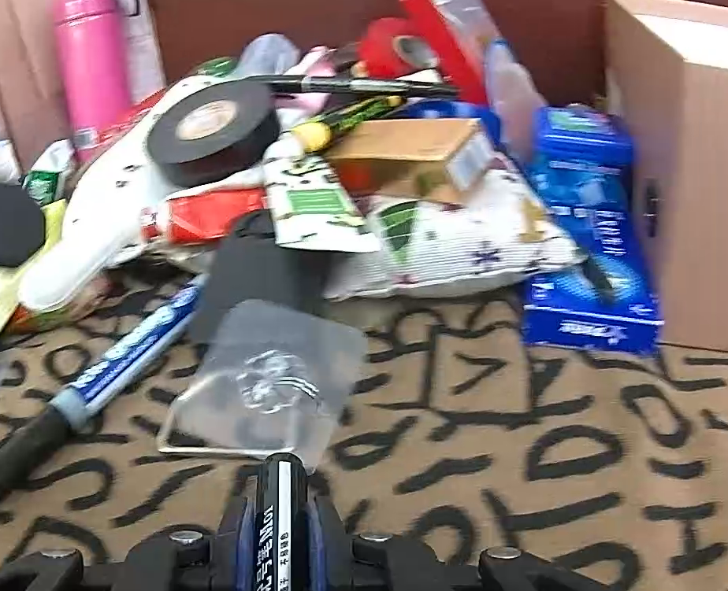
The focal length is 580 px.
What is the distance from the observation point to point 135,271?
1.018ft

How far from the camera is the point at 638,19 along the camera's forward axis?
0.807 feet

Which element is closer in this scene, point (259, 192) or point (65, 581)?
point (65, 581)

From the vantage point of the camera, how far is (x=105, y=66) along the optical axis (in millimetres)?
492

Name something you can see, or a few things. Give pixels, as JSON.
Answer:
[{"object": "black marker pen", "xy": [277, 553]}]

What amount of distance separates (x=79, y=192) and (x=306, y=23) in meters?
0.261

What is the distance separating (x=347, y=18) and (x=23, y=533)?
45.1 cm

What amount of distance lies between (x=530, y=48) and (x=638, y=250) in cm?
25.5

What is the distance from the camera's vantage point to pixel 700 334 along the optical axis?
0.220m

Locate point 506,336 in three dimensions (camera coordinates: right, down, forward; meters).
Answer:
(0.057, 0.015, 0.232)

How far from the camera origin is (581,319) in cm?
22.1

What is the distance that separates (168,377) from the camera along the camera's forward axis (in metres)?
0.230

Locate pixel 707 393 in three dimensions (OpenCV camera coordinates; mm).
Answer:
(134, 33, 198)

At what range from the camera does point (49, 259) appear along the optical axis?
268 mm

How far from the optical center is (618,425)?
18.8 centimetres

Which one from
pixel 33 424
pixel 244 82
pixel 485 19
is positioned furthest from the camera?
pixel 485 19

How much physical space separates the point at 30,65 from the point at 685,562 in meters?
0.628

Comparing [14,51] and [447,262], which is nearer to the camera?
[447,262]
